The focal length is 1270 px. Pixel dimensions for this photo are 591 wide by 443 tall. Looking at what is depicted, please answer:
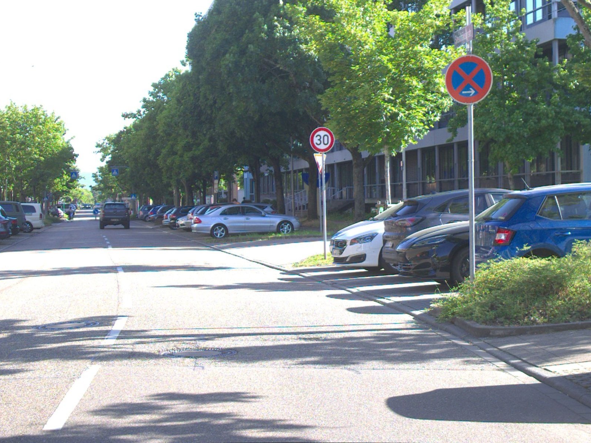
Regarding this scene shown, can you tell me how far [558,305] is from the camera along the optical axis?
13.9m

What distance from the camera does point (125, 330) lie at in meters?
14.4

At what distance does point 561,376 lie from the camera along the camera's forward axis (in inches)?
419

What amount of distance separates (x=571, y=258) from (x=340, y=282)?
734cm

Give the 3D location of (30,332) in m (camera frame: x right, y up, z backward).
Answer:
(-3.02, -1.26, -14.48)

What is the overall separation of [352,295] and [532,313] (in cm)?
677

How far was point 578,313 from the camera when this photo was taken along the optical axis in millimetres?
13599

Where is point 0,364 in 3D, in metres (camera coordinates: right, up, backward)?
(-2.73, -1.32, -11.74)

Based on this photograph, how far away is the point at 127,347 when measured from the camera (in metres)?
12.8

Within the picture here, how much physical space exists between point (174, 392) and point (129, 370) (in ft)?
5.03

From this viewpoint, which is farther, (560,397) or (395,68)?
(395,68)

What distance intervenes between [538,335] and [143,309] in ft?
20.0

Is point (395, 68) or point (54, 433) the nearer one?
point (54, 433)

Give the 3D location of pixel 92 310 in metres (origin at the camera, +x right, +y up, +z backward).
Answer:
(-2.77, -1.20, -17.25)

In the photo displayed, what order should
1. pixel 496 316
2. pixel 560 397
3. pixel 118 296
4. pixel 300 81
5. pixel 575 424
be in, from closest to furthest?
pixel 575 424, pixel 560 397, pixel 496 316, pixel 118 296, pixel 300 81

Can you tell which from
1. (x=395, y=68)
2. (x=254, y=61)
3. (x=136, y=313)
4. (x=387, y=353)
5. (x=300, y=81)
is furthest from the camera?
(x=300, y=81)

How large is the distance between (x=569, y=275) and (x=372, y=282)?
8.72m

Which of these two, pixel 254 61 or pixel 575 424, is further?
pixel 254 61

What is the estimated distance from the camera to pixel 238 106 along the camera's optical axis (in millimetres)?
51838

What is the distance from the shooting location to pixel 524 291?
14303 millimetres

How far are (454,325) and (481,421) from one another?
5789 mm

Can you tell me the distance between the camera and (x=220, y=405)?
30.5ft

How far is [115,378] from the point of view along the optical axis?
10.7 metres
